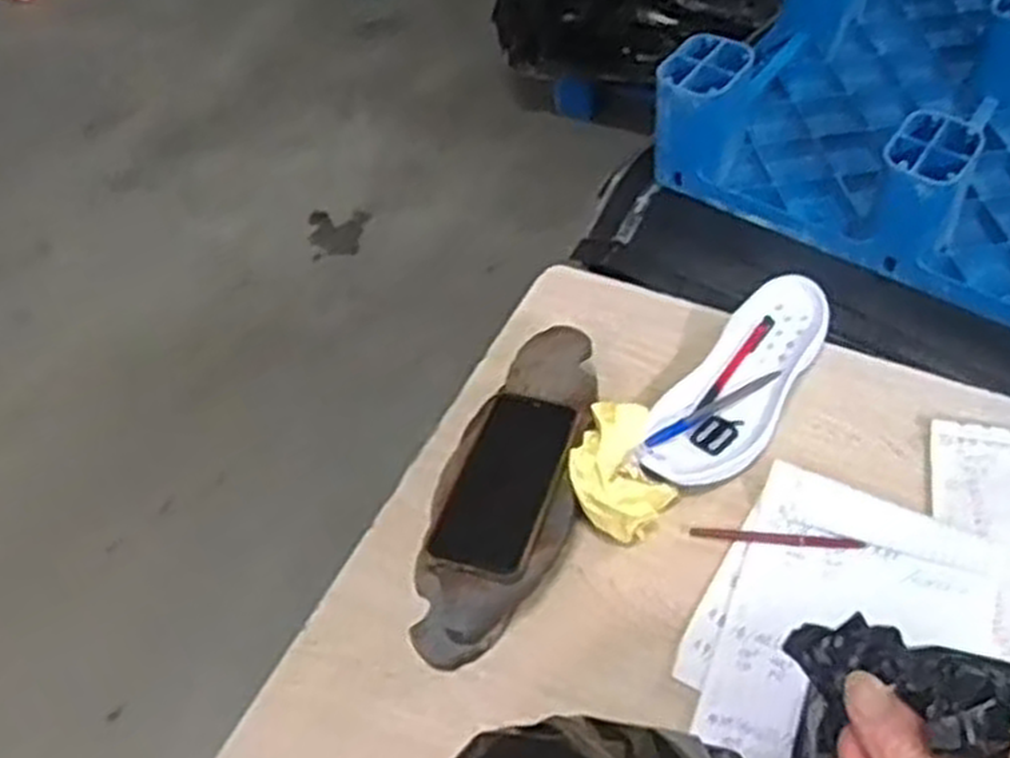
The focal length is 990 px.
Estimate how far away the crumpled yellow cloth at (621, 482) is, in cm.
80.3
